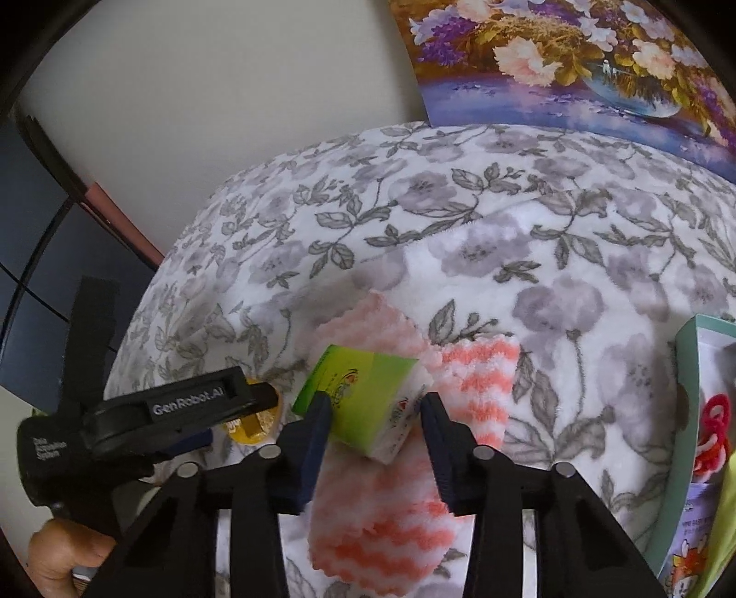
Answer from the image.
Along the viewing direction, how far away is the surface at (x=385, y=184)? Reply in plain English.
I'd say 28.4 centimeters.
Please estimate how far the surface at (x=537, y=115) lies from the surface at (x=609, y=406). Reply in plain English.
Estimated: 35.6 centimeters.
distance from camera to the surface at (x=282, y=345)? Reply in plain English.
Maybe 22.5 centimeters.
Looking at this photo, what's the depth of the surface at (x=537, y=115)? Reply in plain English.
Depth: 24.8 centimeters.
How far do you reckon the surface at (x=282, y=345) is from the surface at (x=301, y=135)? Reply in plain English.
Around 44.6 centimeters.
